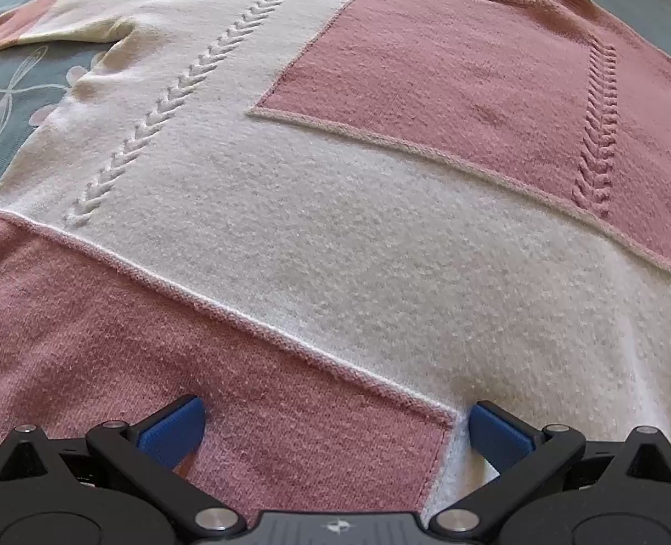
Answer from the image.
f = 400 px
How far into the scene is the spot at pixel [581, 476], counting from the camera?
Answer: The depth is 0.073m.
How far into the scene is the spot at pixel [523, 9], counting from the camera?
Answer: The depth is 0.243m.
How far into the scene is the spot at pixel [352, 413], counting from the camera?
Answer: The depth is 0.136m.
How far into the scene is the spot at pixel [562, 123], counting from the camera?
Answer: The depth is 0.190m.
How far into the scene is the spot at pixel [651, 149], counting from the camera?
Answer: The depth is 0.183m.
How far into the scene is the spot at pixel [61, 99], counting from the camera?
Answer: The depth is 0.225m.
